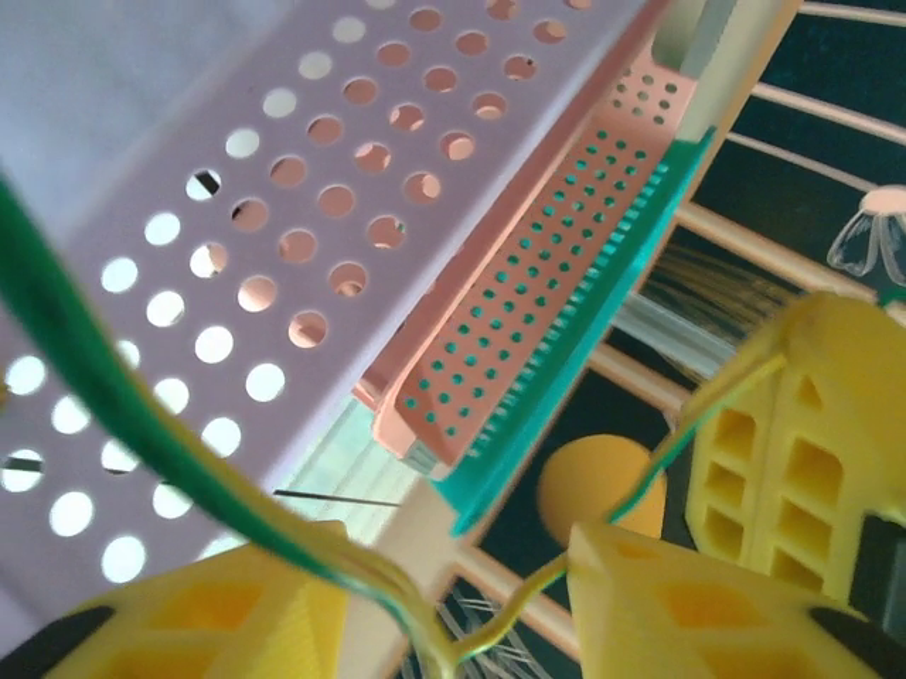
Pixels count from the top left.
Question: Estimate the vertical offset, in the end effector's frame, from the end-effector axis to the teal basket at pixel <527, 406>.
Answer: Move 12.4 cm down.

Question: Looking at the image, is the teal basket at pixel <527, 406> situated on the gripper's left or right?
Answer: Right, as far as I can tell.

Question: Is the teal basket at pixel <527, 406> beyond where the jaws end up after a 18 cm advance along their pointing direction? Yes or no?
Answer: Yes

